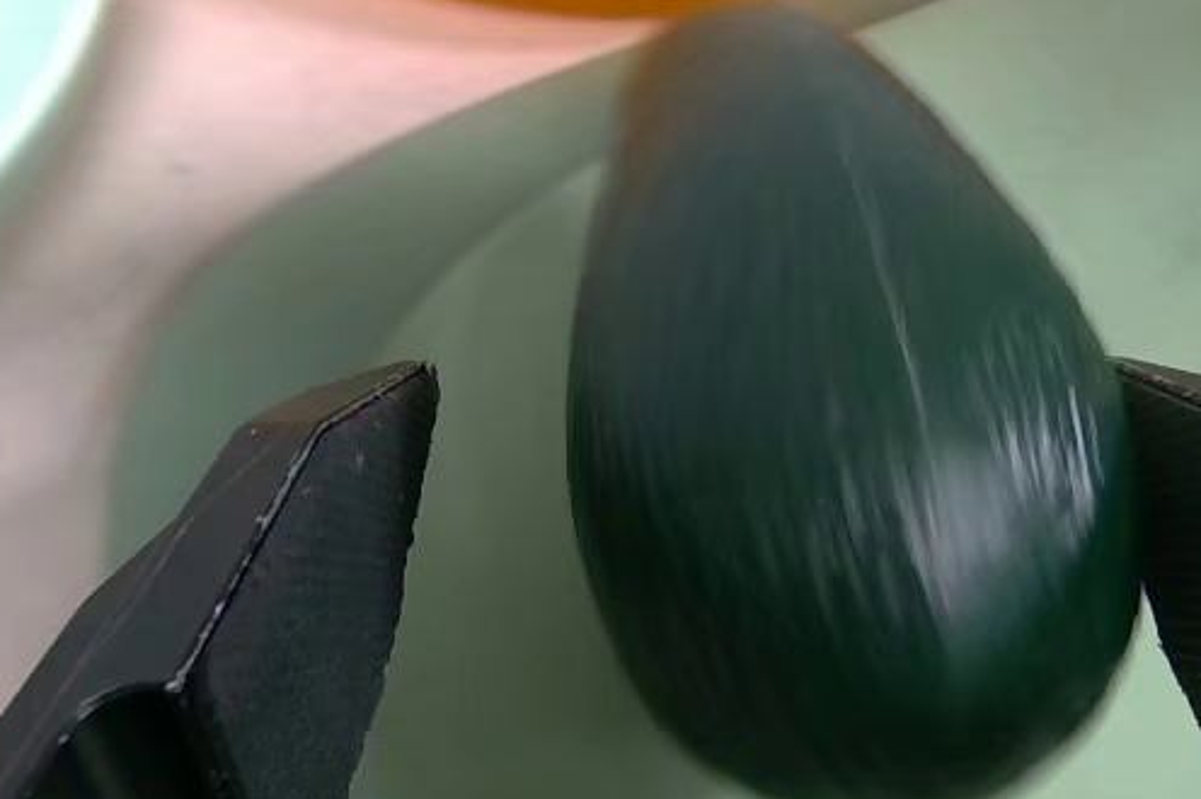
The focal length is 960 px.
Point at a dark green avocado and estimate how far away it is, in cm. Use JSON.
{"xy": [836, 478], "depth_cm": 7.4}
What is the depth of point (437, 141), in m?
0.159
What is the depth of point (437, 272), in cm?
14.3
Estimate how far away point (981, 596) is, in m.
0.072
